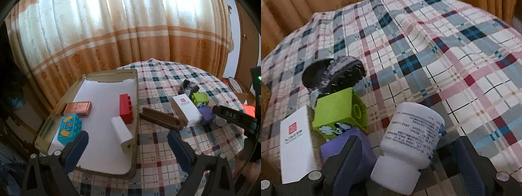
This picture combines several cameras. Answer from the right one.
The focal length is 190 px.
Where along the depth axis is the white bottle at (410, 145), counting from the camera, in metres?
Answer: about 0.105 metres
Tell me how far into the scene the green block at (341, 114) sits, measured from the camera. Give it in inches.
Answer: about 5.4 inches
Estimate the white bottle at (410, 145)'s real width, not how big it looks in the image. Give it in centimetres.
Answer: about 3.3 centimetres
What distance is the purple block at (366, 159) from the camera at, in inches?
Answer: about 4.8 inches
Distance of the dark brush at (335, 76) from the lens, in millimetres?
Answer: about 178 millimetres
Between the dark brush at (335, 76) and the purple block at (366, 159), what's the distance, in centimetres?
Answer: about 9.5 centimetres
